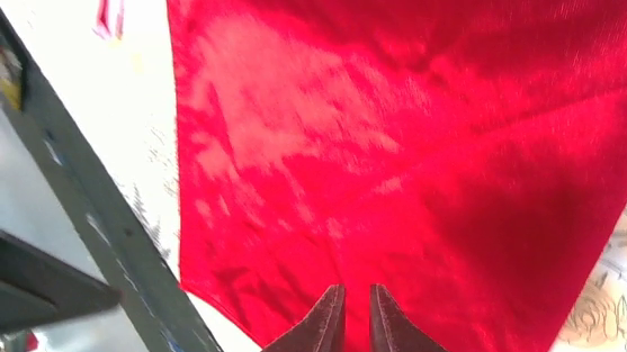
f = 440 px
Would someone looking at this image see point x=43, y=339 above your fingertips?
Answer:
No.
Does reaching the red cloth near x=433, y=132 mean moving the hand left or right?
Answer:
Right.
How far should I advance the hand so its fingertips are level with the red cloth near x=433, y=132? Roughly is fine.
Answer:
2 in.
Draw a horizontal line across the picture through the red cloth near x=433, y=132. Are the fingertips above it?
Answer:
No.
